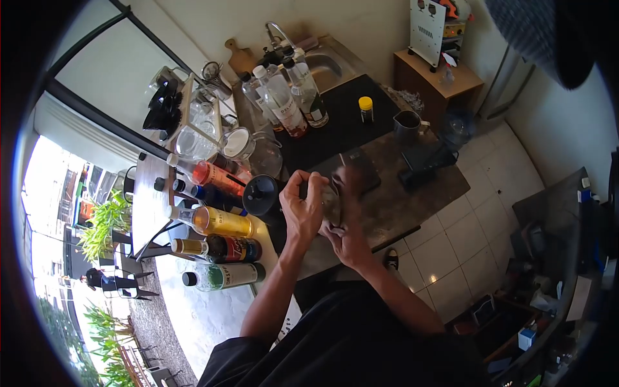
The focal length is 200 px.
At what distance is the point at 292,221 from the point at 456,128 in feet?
4.063

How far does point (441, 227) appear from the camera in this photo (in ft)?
3.727

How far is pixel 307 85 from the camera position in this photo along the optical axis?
0.509 meters

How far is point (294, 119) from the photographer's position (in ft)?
1.864

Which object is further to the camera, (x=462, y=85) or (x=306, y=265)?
(x=462, y=85)

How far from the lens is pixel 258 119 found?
0.765 m

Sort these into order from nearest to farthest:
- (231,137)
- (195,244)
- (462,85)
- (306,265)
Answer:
1. (195,244)
2. (231,137)
3. (306,265)
4. (462,85)

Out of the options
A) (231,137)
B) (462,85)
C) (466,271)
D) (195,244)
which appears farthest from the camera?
(466,271)

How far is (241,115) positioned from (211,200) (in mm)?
495

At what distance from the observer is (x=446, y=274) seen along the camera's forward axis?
1042 millimetres

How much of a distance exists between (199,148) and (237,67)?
54.7 centimetres

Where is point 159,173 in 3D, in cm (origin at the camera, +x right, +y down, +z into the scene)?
(-119.4, -16.7, 108.0)

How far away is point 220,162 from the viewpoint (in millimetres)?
609

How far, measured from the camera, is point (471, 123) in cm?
96.5

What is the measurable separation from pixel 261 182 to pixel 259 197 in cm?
3.8

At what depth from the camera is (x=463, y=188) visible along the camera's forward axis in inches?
18.74

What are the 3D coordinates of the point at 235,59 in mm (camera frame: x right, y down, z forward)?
(-432, -683, 741)

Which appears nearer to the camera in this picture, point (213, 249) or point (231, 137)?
point (213, 249)

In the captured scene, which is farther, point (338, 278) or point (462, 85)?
point (462, 85)

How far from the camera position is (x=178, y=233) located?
1.354 meters

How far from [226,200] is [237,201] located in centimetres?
4.9

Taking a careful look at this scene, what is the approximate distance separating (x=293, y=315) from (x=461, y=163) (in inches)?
56.96

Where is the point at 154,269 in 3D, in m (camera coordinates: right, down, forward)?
(-2.471, 1.084, 1.990)
